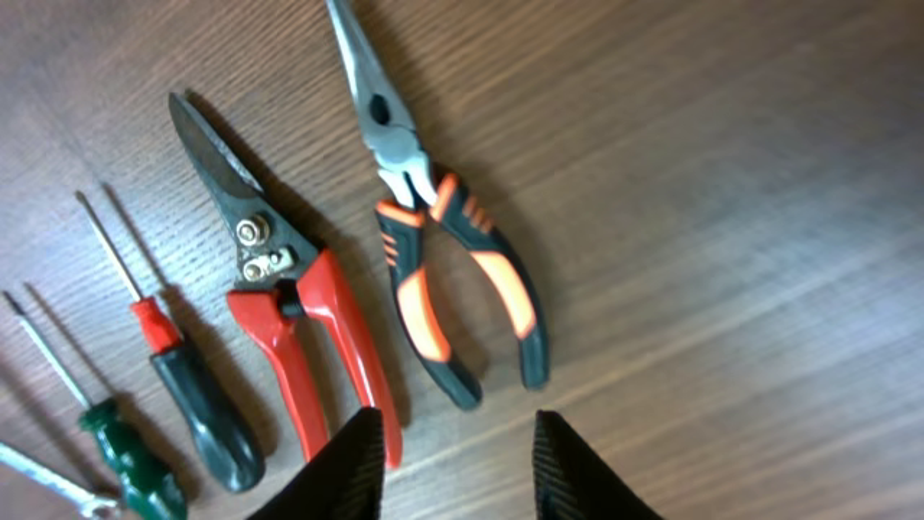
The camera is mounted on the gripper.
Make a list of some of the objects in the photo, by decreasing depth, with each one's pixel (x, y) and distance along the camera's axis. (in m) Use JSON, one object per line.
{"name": "green screwdriver", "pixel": [149, 487], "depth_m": 0.223}
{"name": "red and black screwdriver", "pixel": [224, 441], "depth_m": 0.206}
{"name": "red pruning shears", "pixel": [283, 278], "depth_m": 0.188}
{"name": "red pruning shears", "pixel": [387, 127], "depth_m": 0.164}

